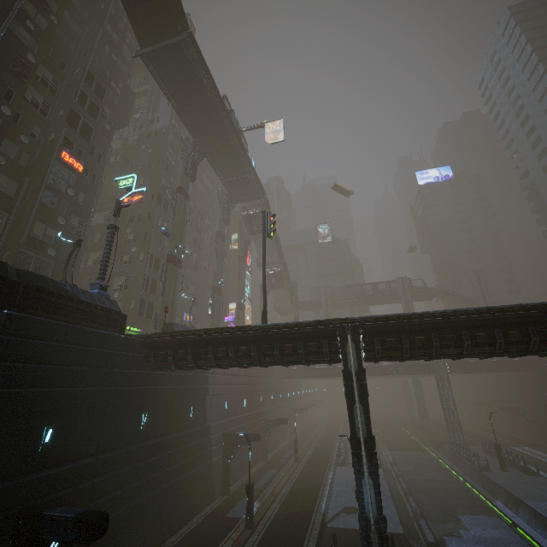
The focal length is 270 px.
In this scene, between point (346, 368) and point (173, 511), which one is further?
point (173, 511)

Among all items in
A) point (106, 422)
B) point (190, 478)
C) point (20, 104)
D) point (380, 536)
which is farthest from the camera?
point (20, 104)

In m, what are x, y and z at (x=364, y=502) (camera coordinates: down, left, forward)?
(10.15, -4.03, 12.10)

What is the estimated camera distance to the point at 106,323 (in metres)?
15.7

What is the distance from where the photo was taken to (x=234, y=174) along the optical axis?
4075 cm

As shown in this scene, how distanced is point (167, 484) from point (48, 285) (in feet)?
48.9

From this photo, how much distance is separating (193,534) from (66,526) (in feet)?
40.1

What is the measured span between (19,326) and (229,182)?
3546 centimetres

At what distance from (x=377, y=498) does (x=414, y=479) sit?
25.3 metres

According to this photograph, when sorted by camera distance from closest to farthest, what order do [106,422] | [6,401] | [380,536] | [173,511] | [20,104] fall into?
[6,401]
[380,536]
[106,422]
[173,511]
[20,104]

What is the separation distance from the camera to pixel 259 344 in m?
15.9

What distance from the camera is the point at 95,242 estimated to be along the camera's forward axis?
34.1 m

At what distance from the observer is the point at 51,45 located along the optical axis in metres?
26.1

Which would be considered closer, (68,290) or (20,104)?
(68,290)

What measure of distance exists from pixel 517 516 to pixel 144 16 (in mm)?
50401

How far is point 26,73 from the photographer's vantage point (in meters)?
22.1

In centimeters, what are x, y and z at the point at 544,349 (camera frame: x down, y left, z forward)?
(354, -1254, 1264)

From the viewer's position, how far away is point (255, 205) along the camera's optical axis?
48094mm

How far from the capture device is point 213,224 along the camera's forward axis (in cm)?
5609

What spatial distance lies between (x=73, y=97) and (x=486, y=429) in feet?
272

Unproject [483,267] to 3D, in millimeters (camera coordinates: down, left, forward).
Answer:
(-1412, -53320, 69500)

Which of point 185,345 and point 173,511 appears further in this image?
point 173,511

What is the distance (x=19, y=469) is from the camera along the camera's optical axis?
10508 millimetres
